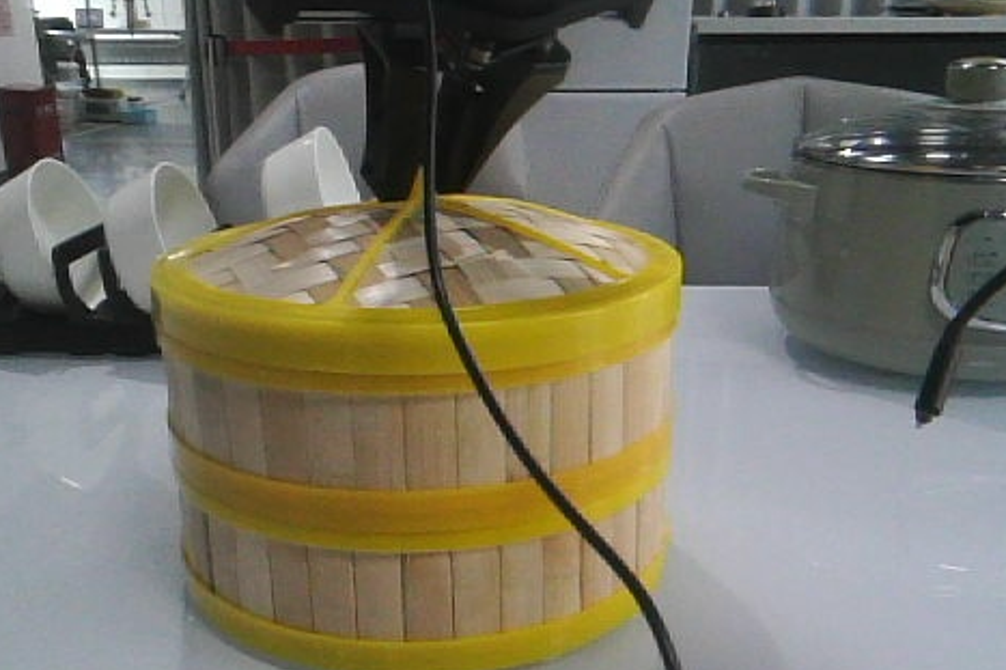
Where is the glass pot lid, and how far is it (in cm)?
(983, 123), 69.9 cm
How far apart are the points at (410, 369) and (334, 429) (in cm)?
3.5
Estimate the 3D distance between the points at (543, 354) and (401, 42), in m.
0.120
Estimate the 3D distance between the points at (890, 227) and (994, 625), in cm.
31.4
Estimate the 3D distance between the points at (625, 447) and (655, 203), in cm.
72.4
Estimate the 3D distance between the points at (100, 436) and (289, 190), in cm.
21.6
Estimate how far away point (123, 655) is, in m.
0.425
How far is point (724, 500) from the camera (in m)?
0.551
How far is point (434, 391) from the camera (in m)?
0.359
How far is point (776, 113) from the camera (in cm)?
111.3
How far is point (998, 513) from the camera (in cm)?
53.7
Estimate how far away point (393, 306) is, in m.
0.366
